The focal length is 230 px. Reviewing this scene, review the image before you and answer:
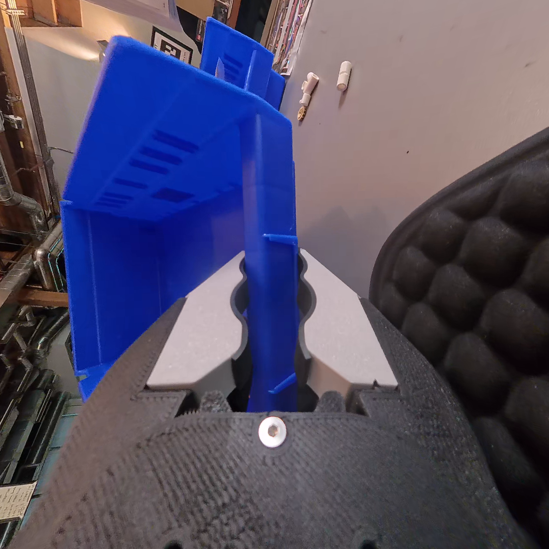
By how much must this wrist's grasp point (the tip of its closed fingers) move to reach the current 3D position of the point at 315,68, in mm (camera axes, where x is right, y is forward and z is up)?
(40, 75, 189)

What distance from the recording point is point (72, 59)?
10.543 ft

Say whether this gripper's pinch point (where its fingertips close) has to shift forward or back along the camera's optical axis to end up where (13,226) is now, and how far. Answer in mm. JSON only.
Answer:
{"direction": "forward", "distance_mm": 3382}

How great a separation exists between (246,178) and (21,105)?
177.24 inches

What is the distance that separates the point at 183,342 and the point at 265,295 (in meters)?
0.046

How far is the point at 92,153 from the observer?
159 mm

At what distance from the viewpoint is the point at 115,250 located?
29.2 cm

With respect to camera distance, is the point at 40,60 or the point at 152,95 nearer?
the point at 152,95

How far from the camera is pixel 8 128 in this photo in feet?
8.890

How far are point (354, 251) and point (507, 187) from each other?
79 mm

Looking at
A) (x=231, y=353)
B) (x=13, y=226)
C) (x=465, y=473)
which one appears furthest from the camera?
(x=13, y=226)

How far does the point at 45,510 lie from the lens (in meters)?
0.043

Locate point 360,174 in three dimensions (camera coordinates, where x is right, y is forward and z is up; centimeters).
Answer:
(5.5, 14.7, 6.4)

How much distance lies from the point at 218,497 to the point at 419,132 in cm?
15.5

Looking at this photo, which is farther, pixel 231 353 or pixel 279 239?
pixel 279 239

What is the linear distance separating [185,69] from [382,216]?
11.4cm

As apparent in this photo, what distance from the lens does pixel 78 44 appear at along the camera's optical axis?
346.5 centimetres

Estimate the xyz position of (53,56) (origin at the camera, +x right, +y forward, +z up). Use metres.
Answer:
(-2.993, 3.121, 2.950)

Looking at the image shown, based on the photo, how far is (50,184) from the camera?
153.04 inches

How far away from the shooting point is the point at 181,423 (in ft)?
0.169

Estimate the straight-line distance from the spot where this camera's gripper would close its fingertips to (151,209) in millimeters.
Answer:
197

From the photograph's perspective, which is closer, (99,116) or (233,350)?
(233,350)

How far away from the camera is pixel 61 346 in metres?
4.565

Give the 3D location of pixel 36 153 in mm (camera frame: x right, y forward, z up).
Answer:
(-3514, 3405, 1786)

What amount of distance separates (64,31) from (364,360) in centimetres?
593.5

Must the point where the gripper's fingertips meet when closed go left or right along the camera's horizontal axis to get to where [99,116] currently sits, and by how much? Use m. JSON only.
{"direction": "left", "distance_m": 0.093}

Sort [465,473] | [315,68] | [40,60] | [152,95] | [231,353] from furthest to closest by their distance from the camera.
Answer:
[40,60] → [315,68] → [152,95] → [231,353] → [465,473]
